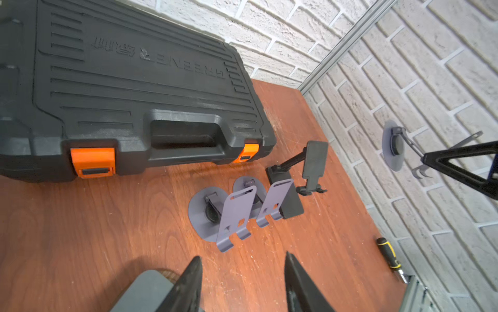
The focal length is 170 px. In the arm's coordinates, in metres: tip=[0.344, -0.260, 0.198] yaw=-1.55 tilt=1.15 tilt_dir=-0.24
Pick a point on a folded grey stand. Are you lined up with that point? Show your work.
Folded grey stand: at (145, 292)
Spot straight below the gripper: (172, 279)
Offset right in the image ~ -0.029 m
Offset up in the image ~ -0.013 m
Image right, in the arm's axes = (cos(yaw), sin(yaw)) = (cos(-1.55), sin(-1.55)) = (0.021, -1.000)
Image up, in the arm's axes = (-sin(yaw), cos(yaw)) = (1.000, 0.021)
Move = offset right * image right + offset up * image up = -0.029 * (0.021, -1.000) + (-0.013) * (1.000, 0.021) = (-0.014, 0.029) m
Target = tip + move = (0.344, -0.260) + (-0.014, 0.029) = (0.330, -0.231) m
Length of the move = sqrt((-0.014)**2 + 0.029**2) = 0.032 m
Lined up (within 0.02 m)? 0.032 >= 0.02, so no
